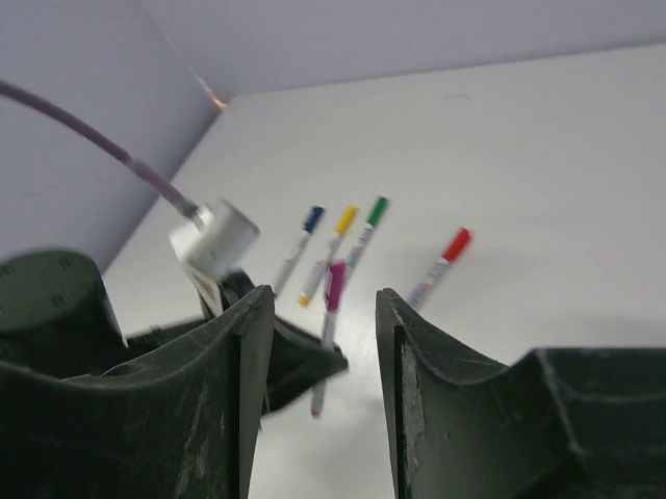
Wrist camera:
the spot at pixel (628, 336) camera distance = 325 millimetres
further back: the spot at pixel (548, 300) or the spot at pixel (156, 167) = the spot at pixel (156, 167)
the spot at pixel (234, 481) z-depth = 100 millimetres
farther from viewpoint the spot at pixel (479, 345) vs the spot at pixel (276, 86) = the spot at pixel (276, 86)
